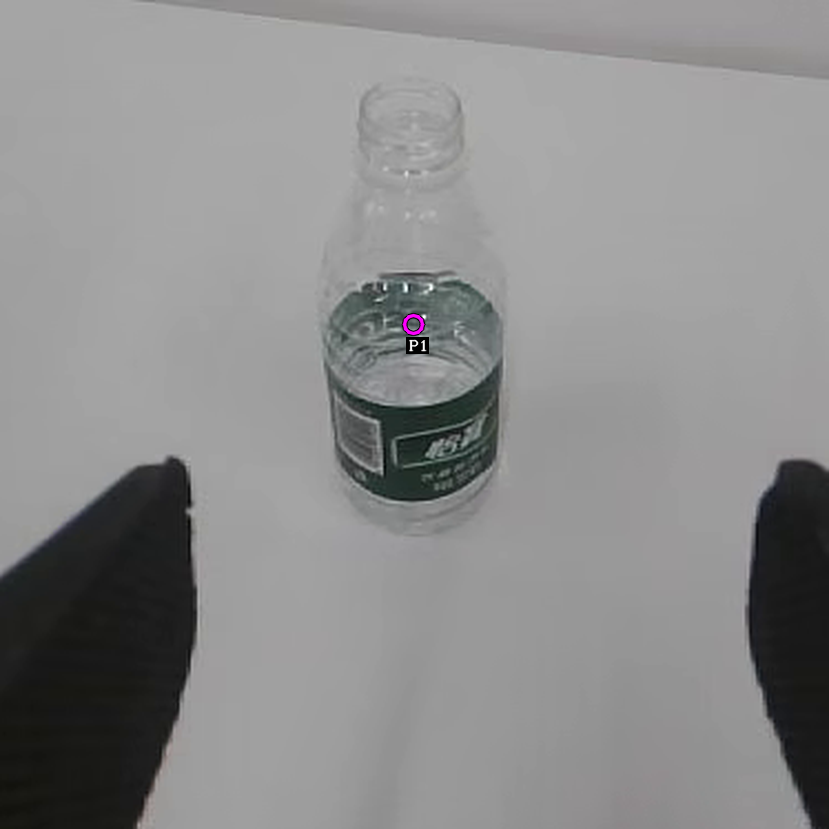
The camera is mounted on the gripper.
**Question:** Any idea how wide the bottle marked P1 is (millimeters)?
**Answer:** 58

